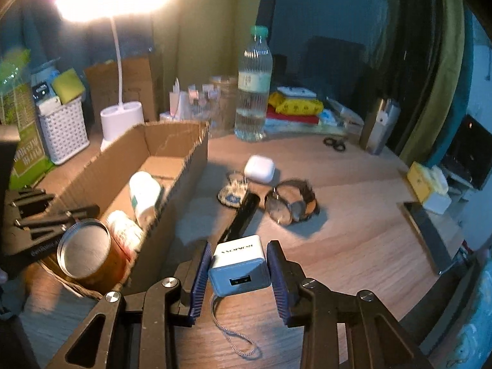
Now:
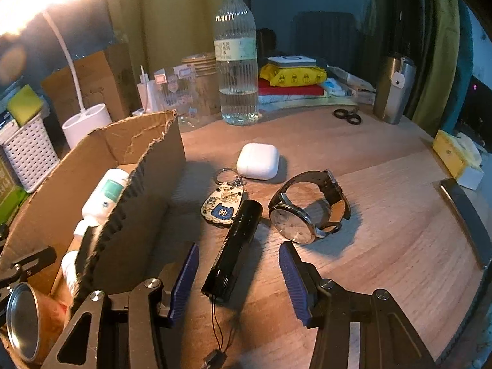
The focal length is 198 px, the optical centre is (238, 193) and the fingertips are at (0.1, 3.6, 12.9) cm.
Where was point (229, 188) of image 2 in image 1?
[238, 184]
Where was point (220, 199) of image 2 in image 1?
[231, 190]
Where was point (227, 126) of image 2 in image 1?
[237, 139]
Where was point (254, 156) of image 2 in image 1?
[258, 166]
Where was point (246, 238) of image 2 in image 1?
[248, 216]
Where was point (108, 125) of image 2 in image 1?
[149, 123]
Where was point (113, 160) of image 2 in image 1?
[147, 150]
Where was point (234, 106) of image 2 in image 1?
[245, 125]
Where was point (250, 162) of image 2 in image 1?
[254, 170]
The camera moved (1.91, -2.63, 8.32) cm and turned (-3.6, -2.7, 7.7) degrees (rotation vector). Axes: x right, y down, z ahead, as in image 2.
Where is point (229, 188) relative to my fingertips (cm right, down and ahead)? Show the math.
Same point in image 1: (238, 184)
Lens distortion: small
Without the rotation = (238, 184) rotated by (3.6, 2.7, -7.7) degrees = (245, 171)
Parallax in y = 171 - 188 = -17 px
Pixels from centre = 171 - 193 = -22 px
Depth = (focal length · move down - pixels from centre · move ahead) / parallax = (198 · (-2.63) - (-22) · 8.32) / (-17) = (-520.74 - (-183.04)) / (-17) = -337.7 / (-17) = 19.9 cm
Right of the camera = (x - centre x) · depth / focal length = (229 - 238) · 19.9 / 198 = -0.9 cm
Down from the camera = (y - centre y) · depth / focal length = (188 - 193) · 19.9 / 198 = -0.5 cm
Offset = (right, down, depth) - fingertips = (-0.9, -0.5, 19.9) - (0.1, 3.6, 12.9) = (-1.0, -4.1, 7.0) cm
Between the fingers? no
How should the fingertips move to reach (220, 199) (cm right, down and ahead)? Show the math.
Same point in image 1: (231, 190)
Lens distortion: small
Without the rotation = (231, 190) rotated by (3.6, 2.7, -7.7) degrees = (239, 178)
Parallax in y = 178 - 199 = -21 px
Pixels from centre = 178 - 193 = -15 px
Depth = (focal length · move down - pixels from centre · move ahead) / parallax = (198 · (-2.63) - (-15) · 8.32) / (-21) = (-520.74 - (-124.8)) / (-21) = -395.94 / (-21) = 18.9 cm
Right of the camera = (x - centre x) · depth / focal length = (220 - 238) · 18.9 / 198 = -1.7 cm
Down from the camera = (y - centre y) · depth / focal length = (199 - 193) · 18.9 / 198 = 0.6 cm
Offset = (right, down, depth) - fingertips = (-1.7, 0.6, 18.9) - (0.1, 3.6, 12.9) = (-1.8, -3.0, 6.0) cm
Between the fingers? no
